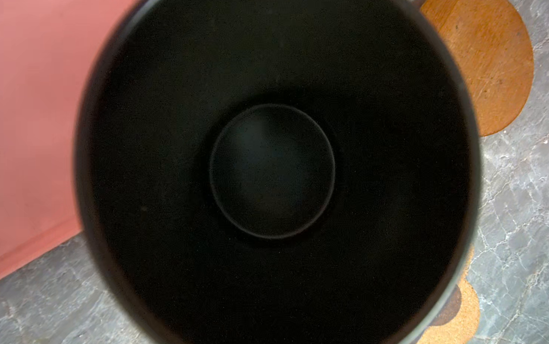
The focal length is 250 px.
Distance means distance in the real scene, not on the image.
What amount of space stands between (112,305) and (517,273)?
298 mm

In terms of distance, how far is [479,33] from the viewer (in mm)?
176

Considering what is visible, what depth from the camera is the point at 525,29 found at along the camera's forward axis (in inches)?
7.07

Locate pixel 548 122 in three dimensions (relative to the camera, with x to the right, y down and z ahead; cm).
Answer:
(23.1, -3.9, 19.8)

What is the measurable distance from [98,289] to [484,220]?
277 millimetres

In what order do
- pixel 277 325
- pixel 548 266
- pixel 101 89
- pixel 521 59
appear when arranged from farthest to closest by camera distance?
pixel 548 266 > pixel 521 59 > pixel 277 325 > pixel 101 89

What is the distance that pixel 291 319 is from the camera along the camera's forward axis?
0.078 m

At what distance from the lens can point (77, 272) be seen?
0.540ft

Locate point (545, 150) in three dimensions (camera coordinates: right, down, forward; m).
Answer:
(0.228, -0.017, 0.198)

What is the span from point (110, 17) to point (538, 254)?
1.170 ft

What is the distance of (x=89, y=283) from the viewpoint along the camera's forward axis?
166mm

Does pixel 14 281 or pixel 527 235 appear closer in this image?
pixel 14 281

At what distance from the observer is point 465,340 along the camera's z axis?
189 mm

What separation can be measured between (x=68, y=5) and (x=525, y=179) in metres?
0.350

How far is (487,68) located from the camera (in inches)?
6.98

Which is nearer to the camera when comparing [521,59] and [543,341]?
[521,59]

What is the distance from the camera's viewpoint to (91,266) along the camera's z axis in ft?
0.543

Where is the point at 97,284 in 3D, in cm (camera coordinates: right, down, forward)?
(-10.8, 6.4, 16.6)

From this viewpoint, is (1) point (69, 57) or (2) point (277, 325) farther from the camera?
(1) point (69, 57)

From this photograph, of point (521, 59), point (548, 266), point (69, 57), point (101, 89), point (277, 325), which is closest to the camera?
point (101, 89)

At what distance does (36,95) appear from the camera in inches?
6.09

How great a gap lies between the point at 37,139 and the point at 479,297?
0.323 meters

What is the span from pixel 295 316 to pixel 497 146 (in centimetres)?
21.6
